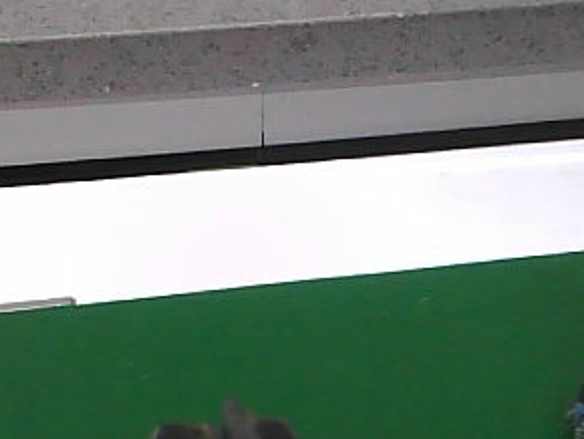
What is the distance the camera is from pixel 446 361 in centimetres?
38.1

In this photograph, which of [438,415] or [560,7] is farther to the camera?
[560,7]

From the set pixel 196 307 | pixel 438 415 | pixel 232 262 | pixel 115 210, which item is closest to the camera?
pixel 438 415

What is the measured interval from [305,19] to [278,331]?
21.7 centimetres

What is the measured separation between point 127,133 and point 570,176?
261mm

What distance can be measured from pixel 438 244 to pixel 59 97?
0.226m

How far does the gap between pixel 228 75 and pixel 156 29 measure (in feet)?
0.165

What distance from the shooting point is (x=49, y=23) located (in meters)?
0.539

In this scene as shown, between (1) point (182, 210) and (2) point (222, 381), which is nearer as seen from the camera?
(2) point (222, 381)

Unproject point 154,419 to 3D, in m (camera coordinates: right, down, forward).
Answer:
(-0.050, 0.073, 0.355)

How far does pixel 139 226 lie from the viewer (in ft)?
1.817

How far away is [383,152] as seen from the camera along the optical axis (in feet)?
2.049

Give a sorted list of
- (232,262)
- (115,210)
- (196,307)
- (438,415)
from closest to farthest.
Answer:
(438,415), (196,307), (232,262), (115,210)

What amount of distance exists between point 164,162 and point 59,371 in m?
0.245

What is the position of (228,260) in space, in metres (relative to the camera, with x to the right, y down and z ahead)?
(-0.034, 0.022, 0.532)

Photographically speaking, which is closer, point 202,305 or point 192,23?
point 202,305

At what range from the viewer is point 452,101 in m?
0.603

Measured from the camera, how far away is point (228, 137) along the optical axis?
1.952ft

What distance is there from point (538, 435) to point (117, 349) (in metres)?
0.160

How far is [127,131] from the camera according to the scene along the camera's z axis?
1.905 ft

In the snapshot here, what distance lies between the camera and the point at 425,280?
0.417 m

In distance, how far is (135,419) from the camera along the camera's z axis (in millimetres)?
355

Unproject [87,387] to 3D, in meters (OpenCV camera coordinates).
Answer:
(-0.077, 0.064, 0.366)
